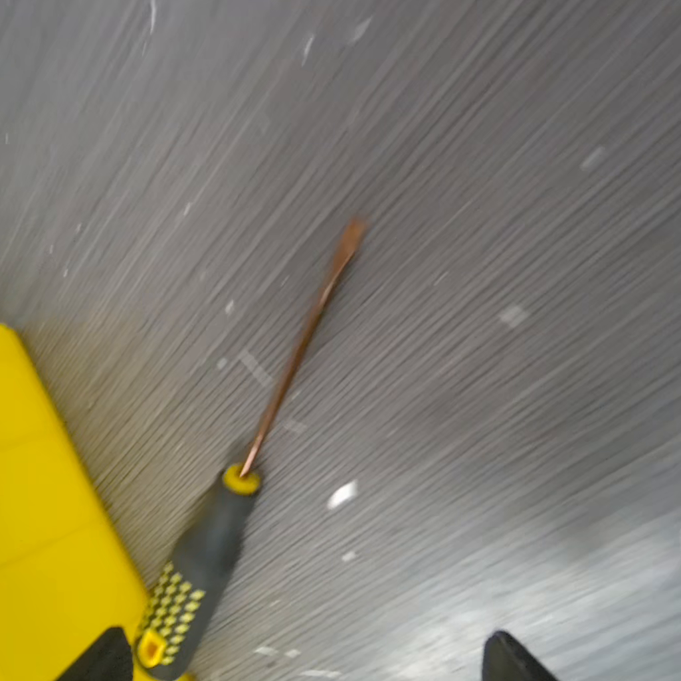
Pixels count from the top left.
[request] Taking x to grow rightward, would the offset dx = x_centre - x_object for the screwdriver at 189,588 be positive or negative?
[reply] positive
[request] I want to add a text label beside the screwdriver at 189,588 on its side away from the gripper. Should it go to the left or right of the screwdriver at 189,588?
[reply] left
